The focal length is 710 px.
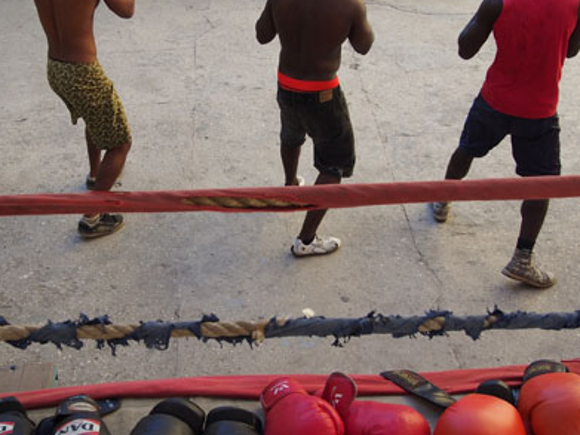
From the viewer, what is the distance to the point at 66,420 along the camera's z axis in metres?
2.11

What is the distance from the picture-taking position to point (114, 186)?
4611 mm

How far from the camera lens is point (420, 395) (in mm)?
2344

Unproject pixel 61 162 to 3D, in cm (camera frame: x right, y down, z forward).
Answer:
(-159, -38, 488)

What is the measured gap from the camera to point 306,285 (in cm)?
385

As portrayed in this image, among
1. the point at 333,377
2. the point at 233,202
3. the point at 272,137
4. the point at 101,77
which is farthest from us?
the point at 272,137

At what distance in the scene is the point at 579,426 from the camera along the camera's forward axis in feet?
6.89

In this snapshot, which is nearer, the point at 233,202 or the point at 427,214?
the point at 233,202

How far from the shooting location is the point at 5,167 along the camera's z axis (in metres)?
4.81

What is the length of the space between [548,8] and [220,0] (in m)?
4.95

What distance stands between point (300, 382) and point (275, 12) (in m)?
1.93

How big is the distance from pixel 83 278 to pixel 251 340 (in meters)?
2.05

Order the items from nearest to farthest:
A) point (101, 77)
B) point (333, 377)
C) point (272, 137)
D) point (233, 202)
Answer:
1. point (233, 202)
2. point (333, 377)
3. point (101, 77)
4. point (272, 137)

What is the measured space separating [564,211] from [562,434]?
259cm

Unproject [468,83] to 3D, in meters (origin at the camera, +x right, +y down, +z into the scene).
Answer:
(1.46, -1.10, 5.95)

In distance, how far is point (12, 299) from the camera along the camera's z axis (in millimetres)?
3708

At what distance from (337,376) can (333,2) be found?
6.30ft

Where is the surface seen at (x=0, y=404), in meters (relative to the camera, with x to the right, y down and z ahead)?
(-0.92, 0.59, 2.20)

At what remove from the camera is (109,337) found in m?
2.03

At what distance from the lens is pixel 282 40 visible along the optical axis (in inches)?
142

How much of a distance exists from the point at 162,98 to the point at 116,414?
3763 mm

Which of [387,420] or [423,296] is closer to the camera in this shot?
[387,420]
